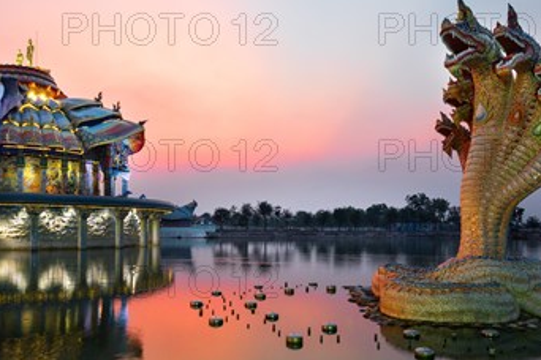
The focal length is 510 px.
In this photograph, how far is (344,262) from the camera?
4112cm

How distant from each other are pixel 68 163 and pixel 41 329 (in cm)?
3164

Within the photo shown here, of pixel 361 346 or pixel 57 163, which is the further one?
pixel 57 163

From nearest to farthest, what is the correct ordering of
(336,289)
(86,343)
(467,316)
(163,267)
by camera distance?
(86,343), (467,316), (336,289), (163,267)

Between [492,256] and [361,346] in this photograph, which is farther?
[492,256]

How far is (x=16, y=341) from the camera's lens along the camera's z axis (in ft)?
40.9

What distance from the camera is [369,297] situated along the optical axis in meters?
21.5

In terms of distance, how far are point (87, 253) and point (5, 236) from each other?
19.6ft

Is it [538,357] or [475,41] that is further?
[475,41]

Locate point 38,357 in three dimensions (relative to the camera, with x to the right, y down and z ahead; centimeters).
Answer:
(-533, 411, 1117)

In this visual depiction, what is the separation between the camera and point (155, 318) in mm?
16159

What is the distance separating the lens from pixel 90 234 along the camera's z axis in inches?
1592

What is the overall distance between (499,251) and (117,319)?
12886mm

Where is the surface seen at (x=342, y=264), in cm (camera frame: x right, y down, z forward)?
(534, 649, 3952)

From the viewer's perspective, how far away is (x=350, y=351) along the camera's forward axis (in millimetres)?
13296

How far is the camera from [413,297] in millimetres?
16579

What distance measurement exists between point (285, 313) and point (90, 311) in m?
6.76

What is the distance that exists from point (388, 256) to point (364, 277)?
2034cm

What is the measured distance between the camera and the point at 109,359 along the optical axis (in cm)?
1133

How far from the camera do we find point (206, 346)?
1312 centimetres

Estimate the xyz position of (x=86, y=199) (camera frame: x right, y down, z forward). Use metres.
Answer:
(-13.94, 1.52, 37.44)

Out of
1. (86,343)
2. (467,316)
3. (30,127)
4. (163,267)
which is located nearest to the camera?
(86,343)

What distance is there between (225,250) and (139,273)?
28.1 meters
